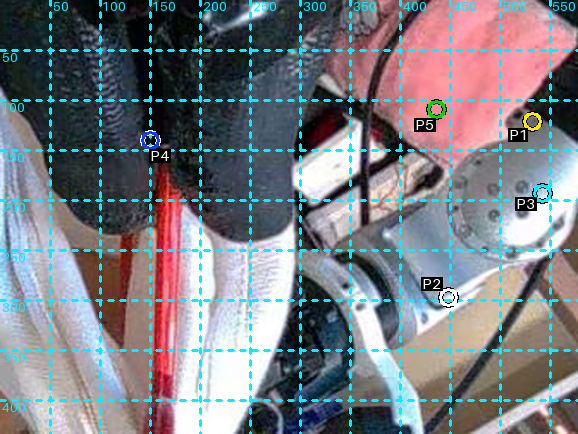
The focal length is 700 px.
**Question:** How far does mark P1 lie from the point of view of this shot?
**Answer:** About 34.6cm

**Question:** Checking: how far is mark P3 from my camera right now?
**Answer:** About 33.0cm

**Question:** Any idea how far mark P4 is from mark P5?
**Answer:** About 89.5cm

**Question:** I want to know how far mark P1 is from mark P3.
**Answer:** About 3.8cm

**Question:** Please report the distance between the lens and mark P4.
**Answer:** About 7.6cm

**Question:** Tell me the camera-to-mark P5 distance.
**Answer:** About 93.8cm

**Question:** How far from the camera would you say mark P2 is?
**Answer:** About 34.0cm

